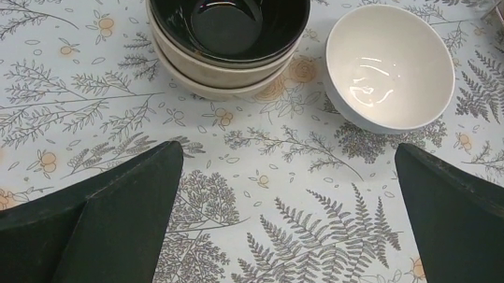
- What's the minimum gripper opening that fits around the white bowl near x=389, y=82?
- about 0.11 m
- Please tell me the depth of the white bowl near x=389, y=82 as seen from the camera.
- about 0.35 m
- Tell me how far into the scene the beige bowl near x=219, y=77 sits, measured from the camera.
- about 0.25 m
